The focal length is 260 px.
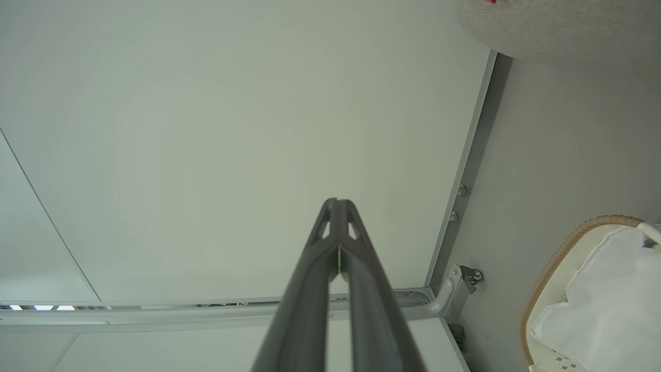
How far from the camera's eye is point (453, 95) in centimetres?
61.3

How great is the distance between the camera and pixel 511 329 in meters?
0.613

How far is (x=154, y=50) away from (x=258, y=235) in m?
0.529

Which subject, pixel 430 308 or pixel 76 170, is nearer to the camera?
pixel 76 170

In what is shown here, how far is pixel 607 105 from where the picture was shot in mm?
395

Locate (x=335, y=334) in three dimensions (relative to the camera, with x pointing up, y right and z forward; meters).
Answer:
(-0.446, 0.017, 0.748)

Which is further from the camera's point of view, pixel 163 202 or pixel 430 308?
pixel 430 308

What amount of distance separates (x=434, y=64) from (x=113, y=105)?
738mm

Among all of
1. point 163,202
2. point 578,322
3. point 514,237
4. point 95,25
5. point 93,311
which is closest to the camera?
point 578,322

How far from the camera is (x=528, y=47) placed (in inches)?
9.49

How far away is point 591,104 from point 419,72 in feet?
1.058

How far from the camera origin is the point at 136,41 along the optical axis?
1.675ft

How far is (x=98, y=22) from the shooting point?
19.02 inches

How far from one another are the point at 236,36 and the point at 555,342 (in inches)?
31.84

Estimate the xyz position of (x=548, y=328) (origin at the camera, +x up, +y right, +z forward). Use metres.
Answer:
(-0.230, 0.349, 0.386)

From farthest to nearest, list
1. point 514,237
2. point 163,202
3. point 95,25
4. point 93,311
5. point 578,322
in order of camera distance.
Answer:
point 93,311
point 163,202
point 514,237
point 95,25
point 578,322

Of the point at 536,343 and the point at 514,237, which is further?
the point at 514,237

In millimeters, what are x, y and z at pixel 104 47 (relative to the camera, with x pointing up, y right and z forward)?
(288, -472, 503)

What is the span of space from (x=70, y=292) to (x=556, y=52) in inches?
51.18

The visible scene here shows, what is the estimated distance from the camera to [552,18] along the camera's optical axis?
18.3cm

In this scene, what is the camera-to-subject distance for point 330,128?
63.5 cm

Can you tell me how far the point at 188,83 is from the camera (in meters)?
0.558

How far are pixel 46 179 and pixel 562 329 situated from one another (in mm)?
1141
